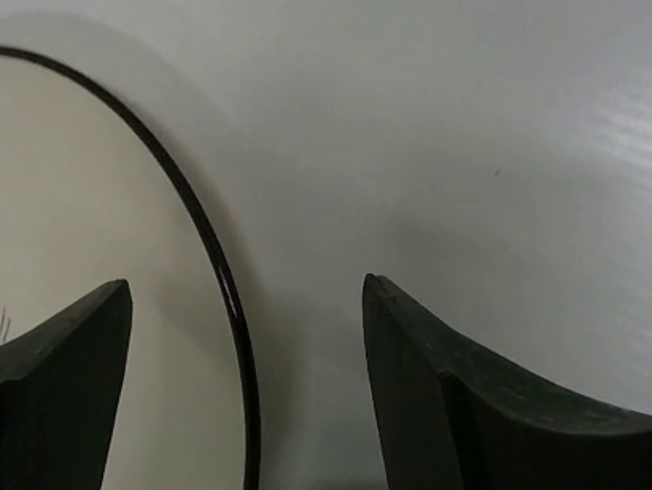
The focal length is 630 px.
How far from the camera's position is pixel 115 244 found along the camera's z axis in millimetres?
195

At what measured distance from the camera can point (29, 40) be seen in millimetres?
204

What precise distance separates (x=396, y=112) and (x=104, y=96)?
0.09m

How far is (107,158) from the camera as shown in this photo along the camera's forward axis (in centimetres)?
19.5

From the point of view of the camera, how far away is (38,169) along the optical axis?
8.07 inches

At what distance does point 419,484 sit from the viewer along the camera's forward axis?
102mm

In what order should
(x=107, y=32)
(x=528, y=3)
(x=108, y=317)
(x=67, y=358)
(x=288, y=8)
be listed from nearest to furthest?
(x=67, y=358)
(x=108, y=317)
(x=528, y=3)
(x=288, y=8)
(x=107, y=32)

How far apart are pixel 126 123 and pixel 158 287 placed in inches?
2.01

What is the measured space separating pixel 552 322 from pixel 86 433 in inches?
4.15

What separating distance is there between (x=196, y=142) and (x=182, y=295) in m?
0.05

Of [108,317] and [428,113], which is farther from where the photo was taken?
[428,113]

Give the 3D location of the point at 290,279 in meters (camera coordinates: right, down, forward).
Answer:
(-0.010, 0.009, 0.175)

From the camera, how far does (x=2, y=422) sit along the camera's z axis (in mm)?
75

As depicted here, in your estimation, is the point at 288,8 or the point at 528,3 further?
the point at 288,8

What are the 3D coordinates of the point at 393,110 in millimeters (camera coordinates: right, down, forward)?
(17, -35, 163)

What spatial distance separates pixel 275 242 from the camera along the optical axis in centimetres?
17.6

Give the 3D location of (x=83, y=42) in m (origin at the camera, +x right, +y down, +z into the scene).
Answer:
(-0.079, -0.066, 0.196)

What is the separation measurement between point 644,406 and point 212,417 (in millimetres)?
111

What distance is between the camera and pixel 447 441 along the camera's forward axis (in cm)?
8.5

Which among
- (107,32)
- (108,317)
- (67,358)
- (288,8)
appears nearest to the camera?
(67,358)

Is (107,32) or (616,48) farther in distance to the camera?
(107,32)

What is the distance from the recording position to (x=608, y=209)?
14.7cm

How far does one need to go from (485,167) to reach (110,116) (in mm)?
116
